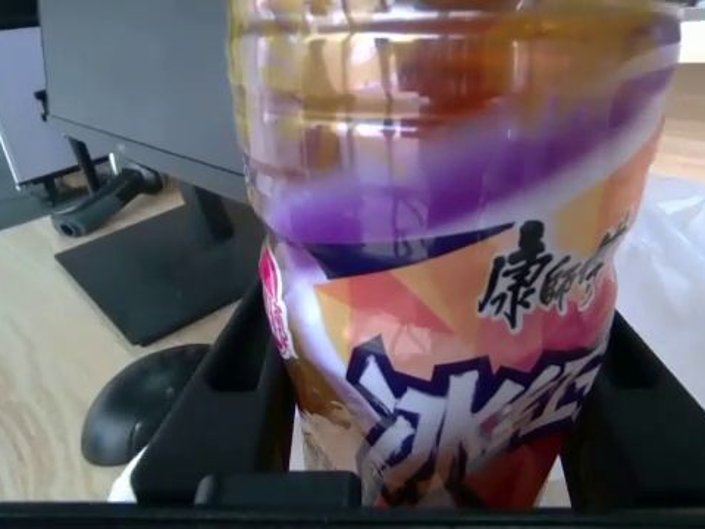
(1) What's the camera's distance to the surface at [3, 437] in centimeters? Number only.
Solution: 24.6
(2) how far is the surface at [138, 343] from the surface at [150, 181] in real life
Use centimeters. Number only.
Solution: 31.8
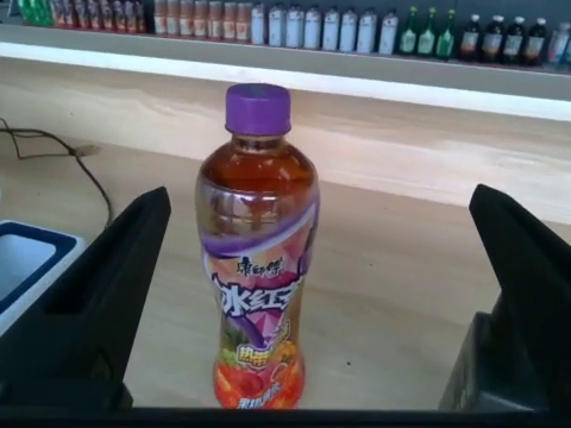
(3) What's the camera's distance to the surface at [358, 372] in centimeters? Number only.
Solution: 29.9
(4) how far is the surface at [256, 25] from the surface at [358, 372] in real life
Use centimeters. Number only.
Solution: 175.0
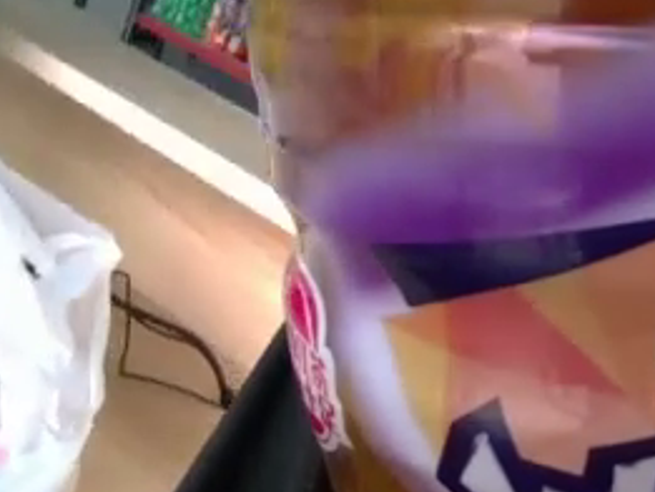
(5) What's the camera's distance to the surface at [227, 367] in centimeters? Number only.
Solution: 61.7
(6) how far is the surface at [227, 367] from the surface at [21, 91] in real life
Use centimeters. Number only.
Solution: 28.3
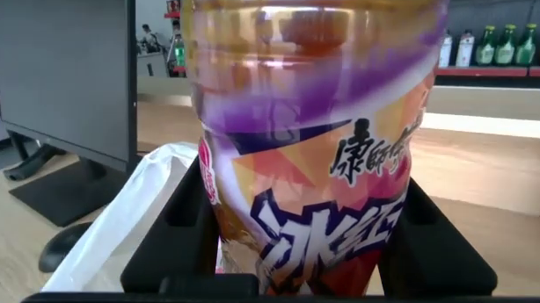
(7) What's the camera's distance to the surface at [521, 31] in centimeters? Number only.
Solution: 138.7
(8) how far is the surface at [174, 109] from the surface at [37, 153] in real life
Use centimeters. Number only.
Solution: 33.6
